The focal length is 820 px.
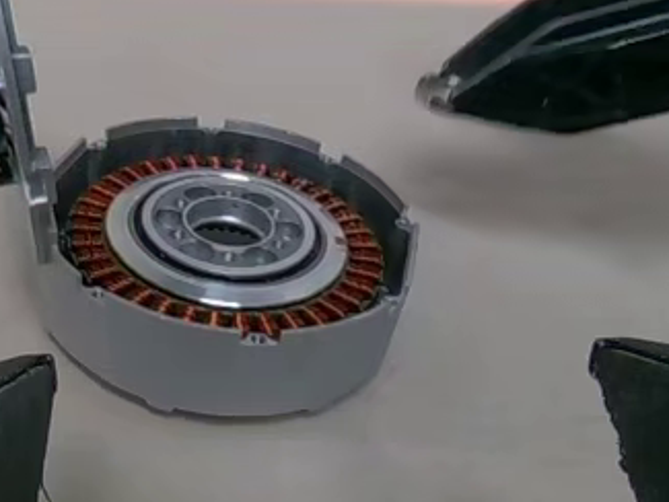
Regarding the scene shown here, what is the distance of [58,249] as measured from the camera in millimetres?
151

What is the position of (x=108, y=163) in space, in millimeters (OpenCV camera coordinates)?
(-55, -21, 194)

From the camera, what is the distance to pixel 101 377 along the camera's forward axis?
0.169 metres

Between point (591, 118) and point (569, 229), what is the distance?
0.193 ft

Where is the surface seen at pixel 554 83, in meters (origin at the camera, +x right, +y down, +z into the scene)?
(0.051, -0.039, 0.199)

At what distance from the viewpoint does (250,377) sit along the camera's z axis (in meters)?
0.159

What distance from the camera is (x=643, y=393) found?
99mm

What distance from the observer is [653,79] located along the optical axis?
198mm

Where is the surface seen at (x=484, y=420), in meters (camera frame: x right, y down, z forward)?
(0.033, 0.038, 0.185)

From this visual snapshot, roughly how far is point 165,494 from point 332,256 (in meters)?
0.062

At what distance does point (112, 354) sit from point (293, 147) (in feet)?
0.248

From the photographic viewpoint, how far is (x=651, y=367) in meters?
0.098

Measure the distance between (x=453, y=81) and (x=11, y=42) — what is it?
0.119 m

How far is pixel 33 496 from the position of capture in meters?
0.092

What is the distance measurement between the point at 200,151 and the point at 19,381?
4.90 inches

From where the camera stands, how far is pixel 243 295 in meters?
0.162

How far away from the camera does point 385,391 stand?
186mm
